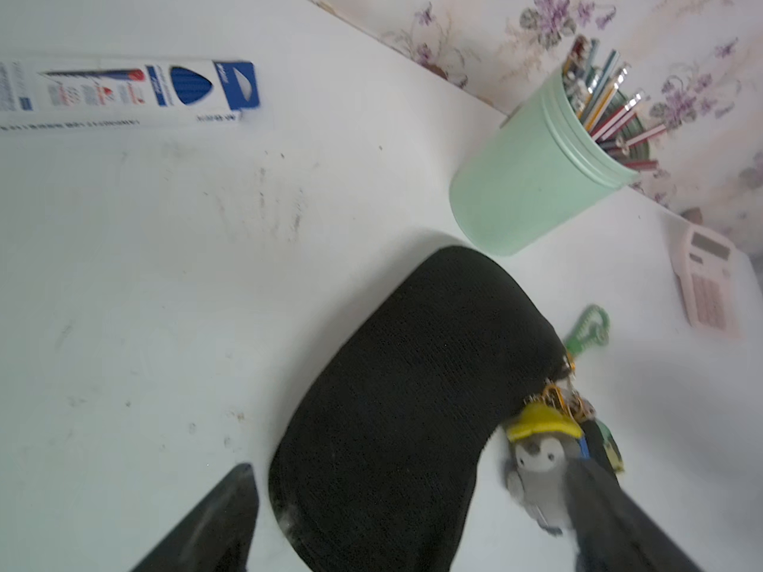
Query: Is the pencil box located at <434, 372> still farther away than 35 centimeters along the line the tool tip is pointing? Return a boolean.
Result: False
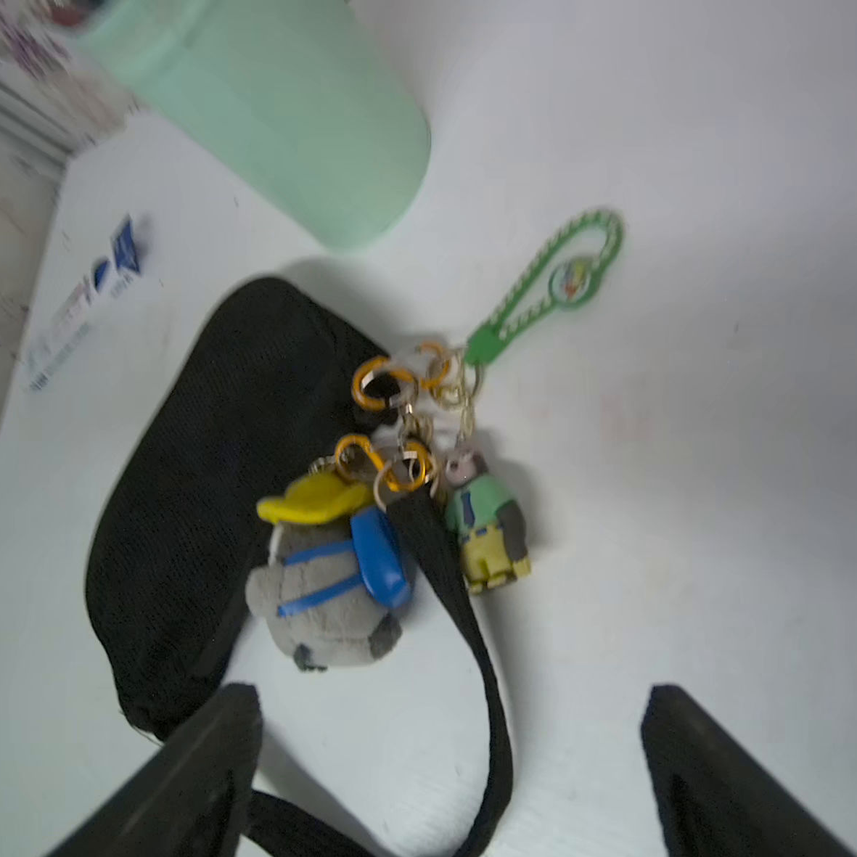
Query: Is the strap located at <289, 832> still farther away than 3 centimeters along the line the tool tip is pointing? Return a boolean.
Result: True
